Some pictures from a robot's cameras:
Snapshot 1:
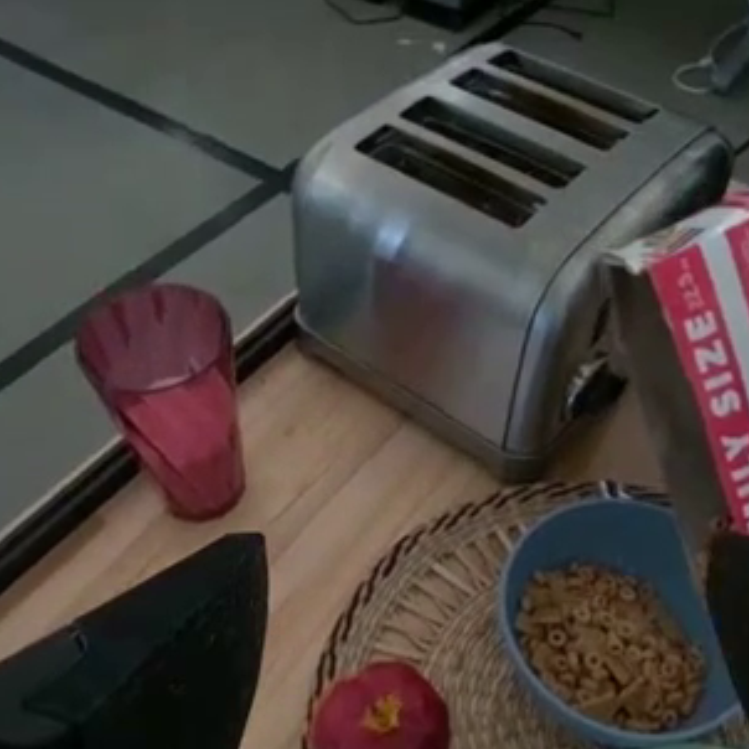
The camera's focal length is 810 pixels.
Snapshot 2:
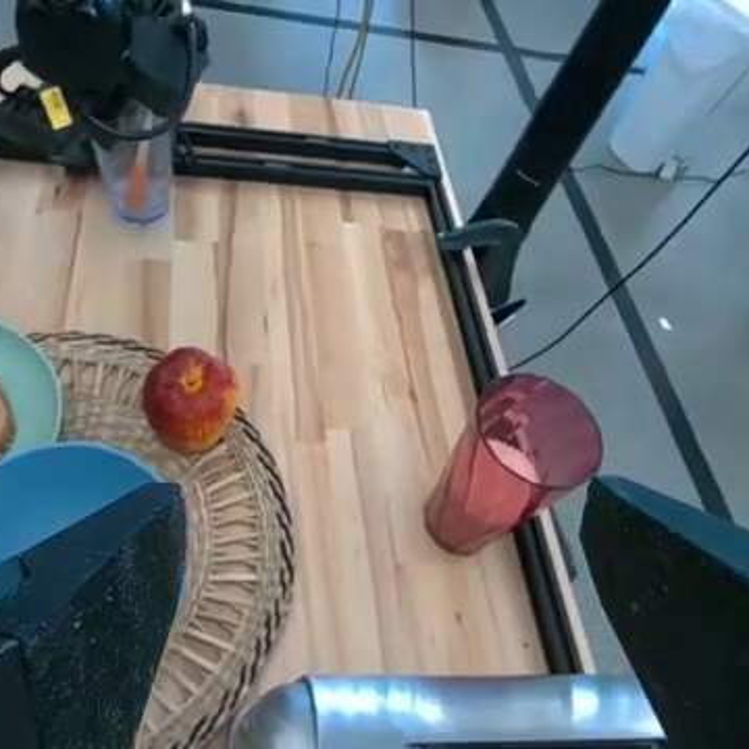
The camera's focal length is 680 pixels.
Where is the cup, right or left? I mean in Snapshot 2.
Right.

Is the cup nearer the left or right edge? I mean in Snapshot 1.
Left.

